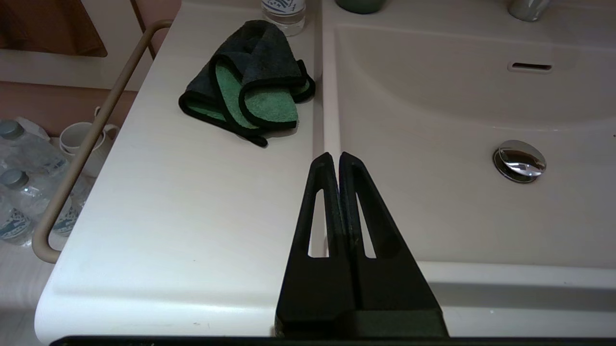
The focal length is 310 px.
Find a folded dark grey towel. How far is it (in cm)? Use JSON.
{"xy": [246, 79], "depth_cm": 34.5}
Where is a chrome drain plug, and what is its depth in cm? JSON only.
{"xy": [520, 159], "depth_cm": 43.8}
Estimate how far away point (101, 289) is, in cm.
25.2
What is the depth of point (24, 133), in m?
0.566
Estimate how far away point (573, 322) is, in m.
0.260
